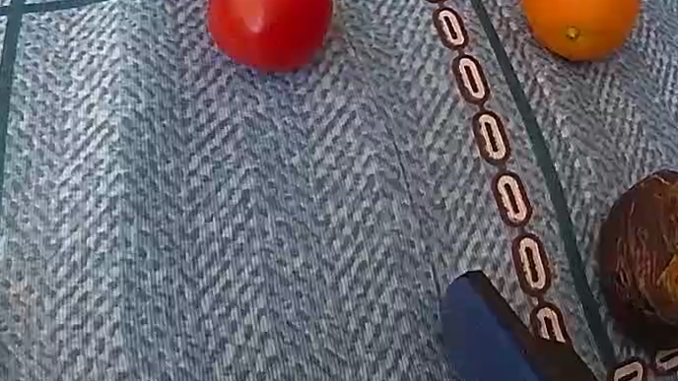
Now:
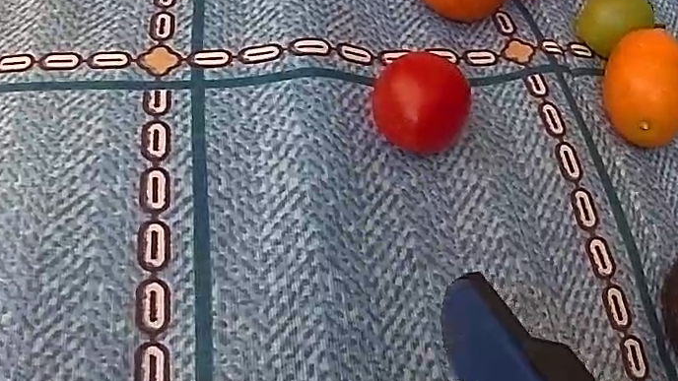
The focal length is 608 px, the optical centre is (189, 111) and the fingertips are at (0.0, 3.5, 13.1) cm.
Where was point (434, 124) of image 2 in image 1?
[282, 34]
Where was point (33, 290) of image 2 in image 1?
out of view
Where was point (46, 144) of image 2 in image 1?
out of view
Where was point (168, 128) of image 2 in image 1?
out of view
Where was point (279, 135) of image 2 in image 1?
[95, 61]
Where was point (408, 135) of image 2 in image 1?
[250, 49]
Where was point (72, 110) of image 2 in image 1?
out of view
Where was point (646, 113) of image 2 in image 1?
[575, 17]
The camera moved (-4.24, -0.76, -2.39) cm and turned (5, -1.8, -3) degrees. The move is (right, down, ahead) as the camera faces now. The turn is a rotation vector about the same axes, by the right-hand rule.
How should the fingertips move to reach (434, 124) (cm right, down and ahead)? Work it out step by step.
Match in image 1: (282, 34)
Lens distortion: too large to triangulate
Depth ≈ 15.5 cm
Right of the camera ≈ 6.6 cm
Down from the camera ≈ 0.4 cm
Offset = (right, down, depth) - fingertips = (6.6, 0.4, 15.5) - (0.0, 3.5, 13.1) = (6.6, -3.1, 2.4) cm
Would closing now pinch that exact spot? no
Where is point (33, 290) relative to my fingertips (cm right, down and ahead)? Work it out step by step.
Match in image 1: out of view, so can't triangulate
Depth ≈ 13.9 cm
Right of the camera ≈ -3.8 cm
Down from the camera ≈ 4.3 cm
Offset = (right, down, depth) - fingertips = (-3.8, 4.3, 13.9) - (0.0, 3.5, 13.1) = (-3.8, 0.8, 0.8) cm
Would closing now pinch that exact spot? maybe
